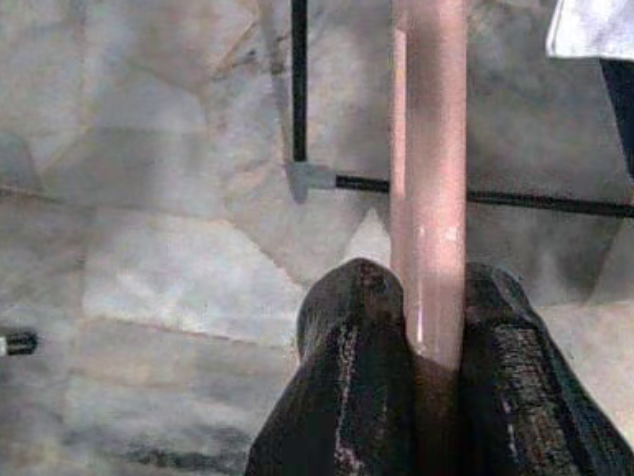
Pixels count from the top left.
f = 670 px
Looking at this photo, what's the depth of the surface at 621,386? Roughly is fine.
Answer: Its depth is about 74 cm.
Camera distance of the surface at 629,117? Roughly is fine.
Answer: Roughly 33 cm from the viewpoint.
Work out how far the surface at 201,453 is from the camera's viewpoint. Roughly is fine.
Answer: The depth is 73 cm.
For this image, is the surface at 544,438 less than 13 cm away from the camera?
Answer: yep
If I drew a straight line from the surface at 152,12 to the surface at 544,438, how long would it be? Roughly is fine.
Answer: Just about 99 cm.
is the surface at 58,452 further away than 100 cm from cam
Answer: nope
